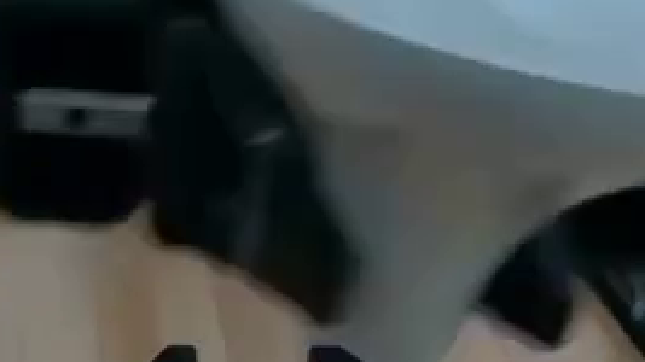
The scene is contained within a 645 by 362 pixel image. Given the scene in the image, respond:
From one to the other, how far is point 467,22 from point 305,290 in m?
0.071

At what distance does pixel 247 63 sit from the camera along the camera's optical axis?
0.569 feet

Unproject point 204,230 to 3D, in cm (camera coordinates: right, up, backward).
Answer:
(-2.9, -1.2, -18.6)

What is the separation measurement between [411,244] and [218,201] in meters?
0.064

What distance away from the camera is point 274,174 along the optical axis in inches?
6.26

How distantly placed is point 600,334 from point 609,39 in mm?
548

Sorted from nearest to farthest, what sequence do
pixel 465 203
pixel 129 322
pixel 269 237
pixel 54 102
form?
pixel 465 203
pixel 269 237
pixel 54 102
pixel 129 322

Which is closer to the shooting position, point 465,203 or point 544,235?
point 465,203

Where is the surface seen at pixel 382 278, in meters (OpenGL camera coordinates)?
(0.010, -0.017, -0.136)

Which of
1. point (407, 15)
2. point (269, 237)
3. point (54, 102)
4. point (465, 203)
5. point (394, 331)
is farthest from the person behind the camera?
point (54, 102)

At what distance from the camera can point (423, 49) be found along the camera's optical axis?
0.318 ft

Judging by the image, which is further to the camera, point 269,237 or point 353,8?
point 269,237

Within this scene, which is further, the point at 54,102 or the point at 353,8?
the point at 54,102

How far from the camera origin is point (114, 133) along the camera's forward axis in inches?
7.64

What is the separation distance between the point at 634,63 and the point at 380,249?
0.172 ft

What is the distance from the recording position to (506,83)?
9.6cm

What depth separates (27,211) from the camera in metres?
0.195

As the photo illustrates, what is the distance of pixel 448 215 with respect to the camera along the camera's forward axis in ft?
0.402

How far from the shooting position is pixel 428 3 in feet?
0.326

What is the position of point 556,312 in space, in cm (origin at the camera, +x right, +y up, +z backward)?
(4.1, -2.4, -14.9)

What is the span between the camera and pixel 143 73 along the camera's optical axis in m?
0.192
